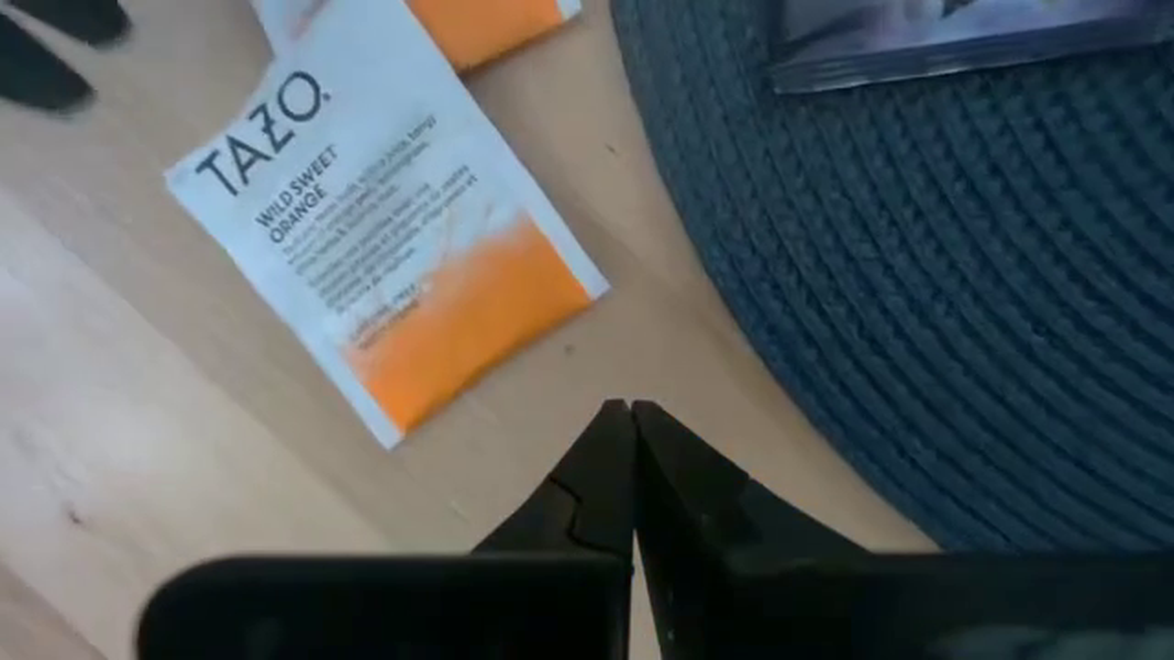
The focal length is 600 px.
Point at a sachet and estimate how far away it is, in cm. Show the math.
Position in the image: (384, 257)
Endpoints: (268, 68), (486, 369)
Apparent size = sqrt((486 - 268)^2 + (369 - 68)^2) = 372 px
Real size ≈ 8.4 cm
Depth = focal length * real size / apparent size = 600 * 8.4 / 372 = 13.5 cm
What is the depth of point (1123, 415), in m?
0.111
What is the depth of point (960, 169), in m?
0.110
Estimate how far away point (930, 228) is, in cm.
11.3
